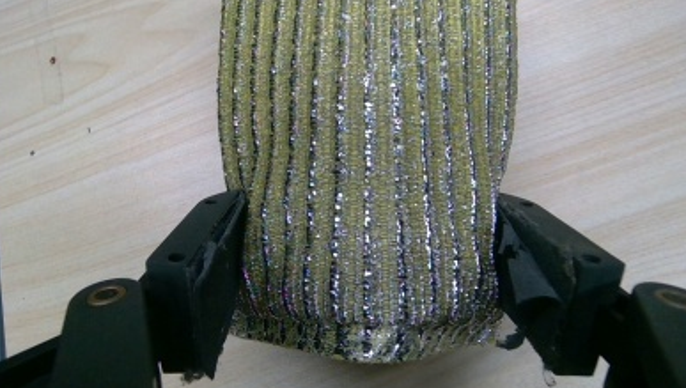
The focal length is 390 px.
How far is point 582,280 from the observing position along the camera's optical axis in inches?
2.58

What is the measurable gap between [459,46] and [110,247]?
0.464 feet

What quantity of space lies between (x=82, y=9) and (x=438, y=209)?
19.4cm

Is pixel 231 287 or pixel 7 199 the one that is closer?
pixel 231 287

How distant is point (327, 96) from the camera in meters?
0.087

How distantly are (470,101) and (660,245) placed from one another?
90 millimetres

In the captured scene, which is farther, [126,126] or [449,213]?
[126,126]

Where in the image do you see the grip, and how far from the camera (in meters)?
[367, 279], 0.081 meters

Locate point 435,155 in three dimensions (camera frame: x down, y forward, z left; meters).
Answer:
(-0.009, 0.086, -0.020)

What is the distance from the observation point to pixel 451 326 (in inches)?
3.31

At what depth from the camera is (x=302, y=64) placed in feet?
0.291

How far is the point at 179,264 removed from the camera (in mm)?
64

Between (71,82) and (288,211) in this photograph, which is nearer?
(288,211)

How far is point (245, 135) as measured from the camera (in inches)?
3.68

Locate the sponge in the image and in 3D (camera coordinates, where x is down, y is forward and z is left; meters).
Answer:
[367,163], at (-0.007, 0.085, -0.005)

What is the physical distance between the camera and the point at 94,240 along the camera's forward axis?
14.7cm

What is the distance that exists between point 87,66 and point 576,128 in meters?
0.204

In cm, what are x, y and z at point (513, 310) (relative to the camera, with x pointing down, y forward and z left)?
(2.4, 7.9, -3.5)

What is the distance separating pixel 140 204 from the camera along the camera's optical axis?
14.9 centimetres
